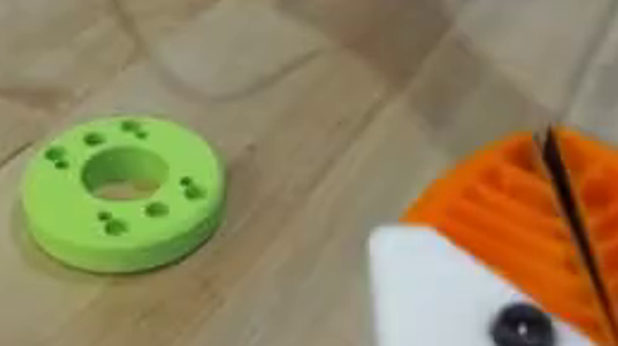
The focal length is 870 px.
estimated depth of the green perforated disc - 0.41 meters
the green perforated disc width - 0.09 meters
